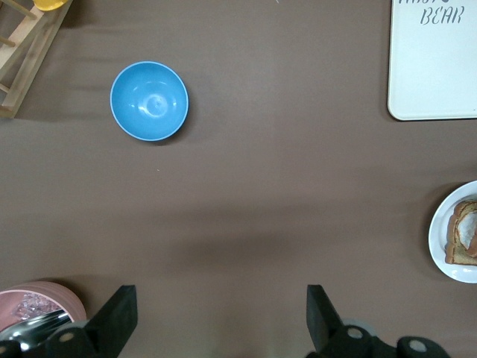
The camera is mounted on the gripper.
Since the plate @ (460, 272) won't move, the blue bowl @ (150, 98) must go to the right in the image to meet it.
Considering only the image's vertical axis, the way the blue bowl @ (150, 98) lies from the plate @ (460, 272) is up.
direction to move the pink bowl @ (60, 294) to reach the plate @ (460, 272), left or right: right
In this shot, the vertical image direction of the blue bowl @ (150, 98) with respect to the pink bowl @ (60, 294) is up.
